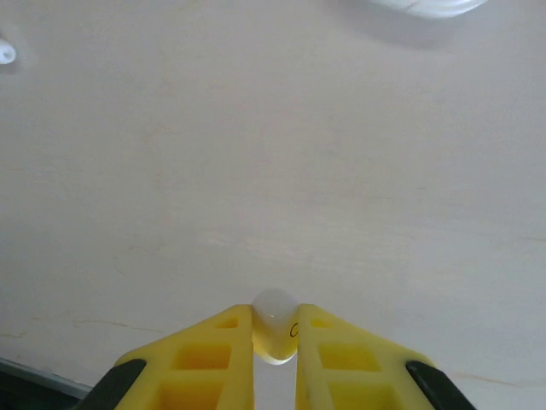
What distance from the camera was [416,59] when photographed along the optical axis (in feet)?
0.41

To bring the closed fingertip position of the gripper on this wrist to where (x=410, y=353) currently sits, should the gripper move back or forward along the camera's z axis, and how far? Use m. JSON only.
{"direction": "back", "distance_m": 0.027}

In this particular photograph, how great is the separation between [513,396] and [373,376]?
137 mm

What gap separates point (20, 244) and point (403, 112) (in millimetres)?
222

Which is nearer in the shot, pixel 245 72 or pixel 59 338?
pixel 245 72

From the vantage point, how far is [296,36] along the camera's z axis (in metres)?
0.13

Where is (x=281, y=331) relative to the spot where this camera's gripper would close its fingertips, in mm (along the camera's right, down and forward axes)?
(1, -1, -7)

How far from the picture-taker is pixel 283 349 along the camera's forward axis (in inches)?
3.49

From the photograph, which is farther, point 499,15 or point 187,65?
point 187,65

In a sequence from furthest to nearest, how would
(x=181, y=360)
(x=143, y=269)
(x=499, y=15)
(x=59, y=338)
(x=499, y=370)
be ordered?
(x=59, y=338), (x=143, y=269), (x=499, y=370), (x=499, y=15), (x=181, y=360)

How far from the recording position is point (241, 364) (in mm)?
63

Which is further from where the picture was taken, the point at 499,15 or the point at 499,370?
the point at 499,370

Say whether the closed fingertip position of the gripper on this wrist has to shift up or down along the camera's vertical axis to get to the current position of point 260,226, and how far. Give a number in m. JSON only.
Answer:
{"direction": "up", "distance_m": 0.024}

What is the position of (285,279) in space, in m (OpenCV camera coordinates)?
(0.007, 0.036, 0.161)

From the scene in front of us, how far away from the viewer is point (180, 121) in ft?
0.51

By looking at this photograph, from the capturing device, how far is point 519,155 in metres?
0.12

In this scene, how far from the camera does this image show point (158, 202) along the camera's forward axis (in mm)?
168

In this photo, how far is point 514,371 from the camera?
14.5cm

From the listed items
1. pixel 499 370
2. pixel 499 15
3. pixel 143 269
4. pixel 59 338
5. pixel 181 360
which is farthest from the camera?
pixel 59 338

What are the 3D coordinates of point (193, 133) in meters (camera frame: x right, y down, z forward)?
(-0.036, -0.033, 0.154)

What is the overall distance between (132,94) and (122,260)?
8.8 centimetres

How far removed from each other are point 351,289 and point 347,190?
4.7 centimetres

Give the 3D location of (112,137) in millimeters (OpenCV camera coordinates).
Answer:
(-79, -34, 165)

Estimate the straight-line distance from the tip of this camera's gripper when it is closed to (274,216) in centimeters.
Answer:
6.7

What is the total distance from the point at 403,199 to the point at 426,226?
0.050 feet

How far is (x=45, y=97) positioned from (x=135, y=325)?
132 millimetres

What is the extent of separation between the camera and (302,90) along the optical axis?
0.14 metres
